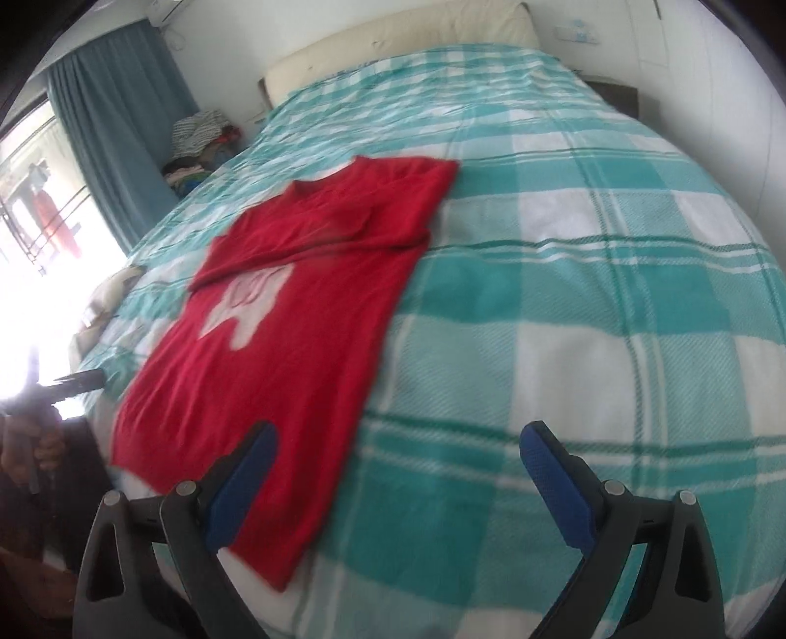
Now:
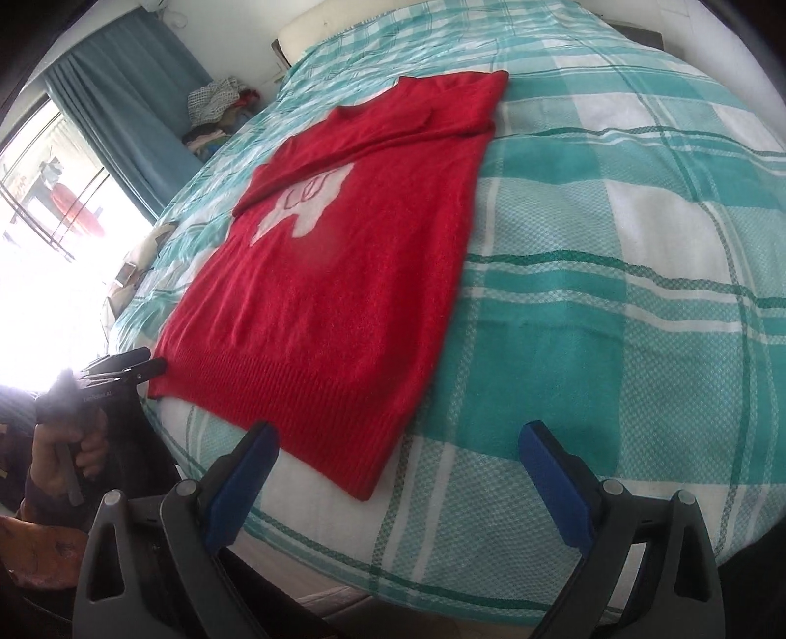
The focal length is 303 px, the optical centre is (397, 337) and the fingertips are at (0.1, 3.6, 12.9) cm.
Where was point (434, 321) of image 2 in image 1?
[329, 474]
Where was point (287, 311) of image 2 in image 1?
[222, 430]
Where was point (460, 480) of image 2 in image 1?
[350, 591]
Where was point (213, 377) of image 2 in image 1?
[164, 469]
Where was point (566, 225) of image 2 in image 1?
[461, 388]
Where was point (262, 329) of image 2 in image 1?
[203, 439]
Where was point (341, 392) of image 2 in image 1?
[261, 514]
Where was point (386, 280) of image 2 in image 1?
[296, 427]
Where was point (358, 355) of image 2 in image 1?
[274, 485]
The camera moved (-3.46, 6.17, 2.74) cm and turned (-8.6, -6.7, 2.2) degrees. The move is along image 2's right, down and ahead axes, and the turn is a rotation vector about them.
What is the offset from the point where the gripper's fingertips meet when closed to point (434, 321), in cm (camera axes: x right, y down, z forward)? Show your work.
Match in image 1: (329, 474)
Lens distortion: too large to triangulate
Depth ≈ 14.7 cm
Right of the camera = (x − centre x) × depth ÷ focal length = (434 − 397) × 14.7 ÷ 303 = 1.8 cm
Down from the camera = (y − centre y) × depth ÷ focal length = (321 − 337) × 14.7 ÷ 303 = -0.8 cm
Offset = (right, down, depth) − fingertips = (1.8, -0.8, 14.7) − (0.1, 3.6, 12.9) = (1.7, -4.4, 1.8) cm
Would closing now pinch that exact spot? no
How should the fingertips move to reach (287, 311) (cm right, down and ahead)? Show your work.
Match in image 1: (222, 430)
Lens distortion: too large to triangulate
Depth ≈ 19.0 cm
Right of the camera ≈ -7.3 cm
Down from the camera ≈ -1.7 cm
Offset = (right, down, depth) − fingertips = (-7.3, -1.7, 19.0) − (0.1, 3.6, 12.9) = (-7.4, -5.3, 6.1) cm
Would closing now pinch that exact spot? no
